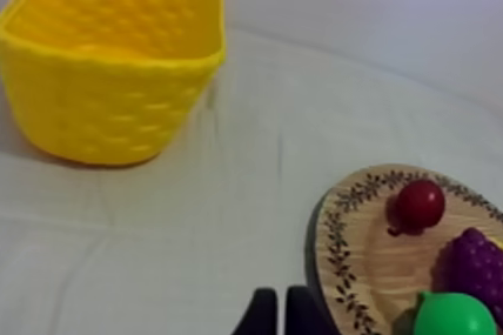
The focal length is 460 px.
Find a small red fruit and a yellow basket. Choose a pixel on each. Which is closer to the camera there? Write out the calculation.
Small red fruit: at (420, 205), depth ≈ 42.9 cm
Yellow basket: at (107, 78), depth ≈ 29.4 cm
Depths: 29.4 < 42.9
Answer: yellow basket
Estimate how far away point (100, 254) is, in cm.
32.4
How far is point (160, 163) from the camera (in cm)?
41.2
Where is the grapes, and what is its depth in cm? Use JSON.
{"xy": [481, 268], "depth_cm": 37.3}
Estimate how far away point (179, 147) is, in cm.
43.5
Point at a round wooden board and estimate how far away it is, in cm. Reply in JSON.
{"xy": [361, 273], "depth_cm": 38.6}
